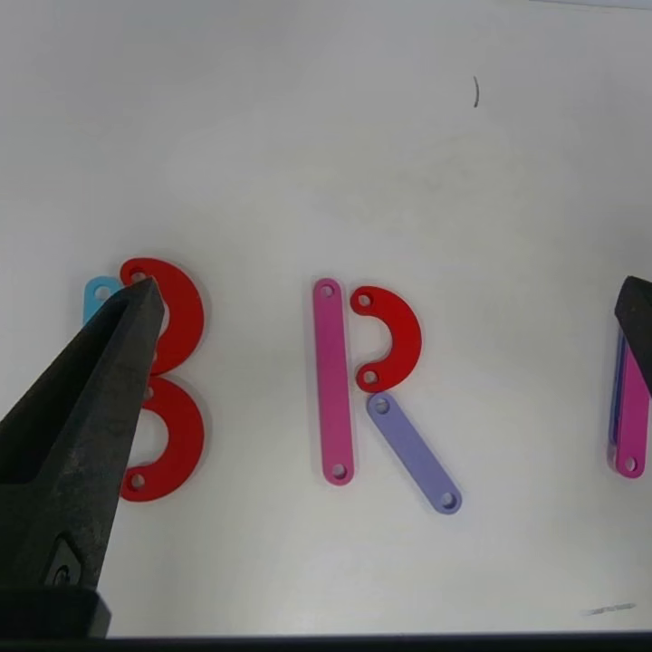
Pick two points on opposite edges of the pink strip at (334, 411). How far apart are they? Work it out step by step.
Real span ≈ 13.0 cm
Edges: (326, 278), (339, 485)
Span in pixels = √((339 − 326)² + (485 − 278)²) = 207 px
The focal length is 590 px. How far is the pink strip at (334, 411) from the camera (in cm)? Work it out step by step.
Distance from the camera = focal length × real span ÷ span in pixels = 590 × 13.0 ÷ 207 = 37.1 cm
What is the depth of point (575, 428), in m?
0.392
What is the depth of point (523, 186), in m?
0.430
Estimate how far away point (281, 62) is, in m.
0.417
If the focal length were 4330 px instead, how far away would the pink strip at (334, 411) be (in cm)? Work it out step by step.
Distance from the camera = focal length × real span ÷ span in pixels = 4330 × 13.0 ÷ 207 = 271.9 cm
